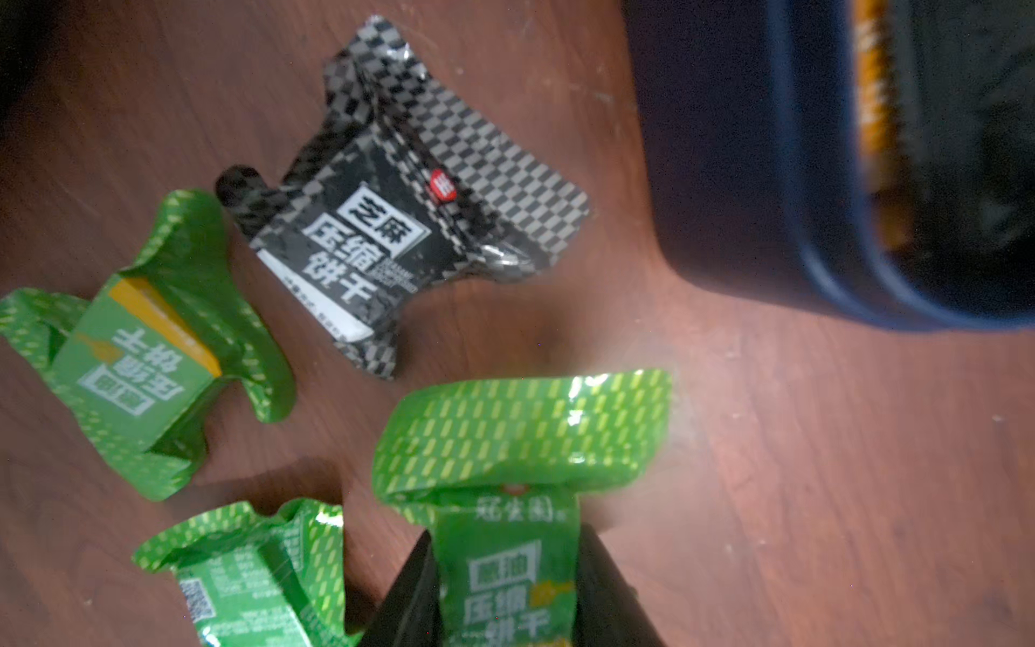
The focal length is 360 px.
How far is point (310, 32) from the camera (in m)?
0.10
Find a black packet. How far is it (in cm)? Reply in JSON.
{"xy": [411, 200], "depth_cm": 8.1}
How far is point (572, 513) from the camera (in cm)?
7.6
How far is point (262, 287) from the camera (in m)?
0.11
